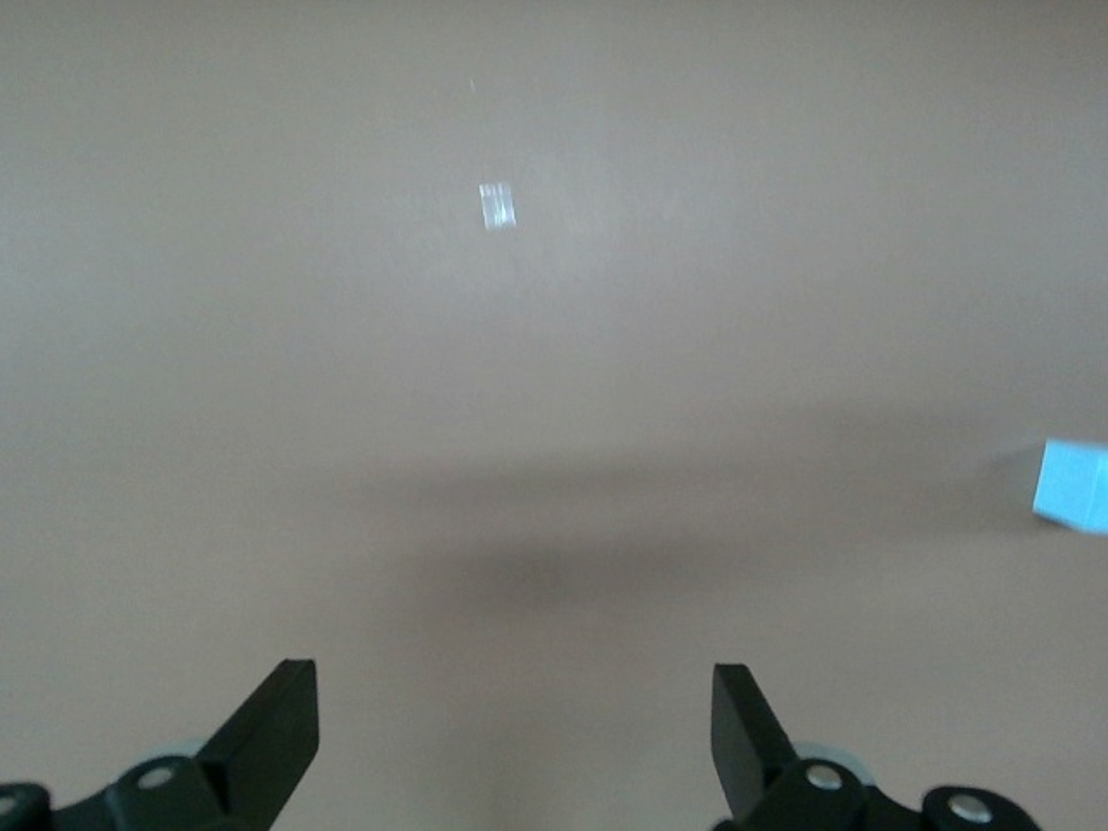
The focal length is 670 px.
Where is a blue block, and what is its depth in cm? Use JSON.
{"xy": [1070, 494], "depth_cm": 53.8}
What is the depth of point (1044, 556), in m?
0.575
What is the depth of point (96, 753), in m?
0.616
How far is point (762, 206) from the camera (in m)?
0.528
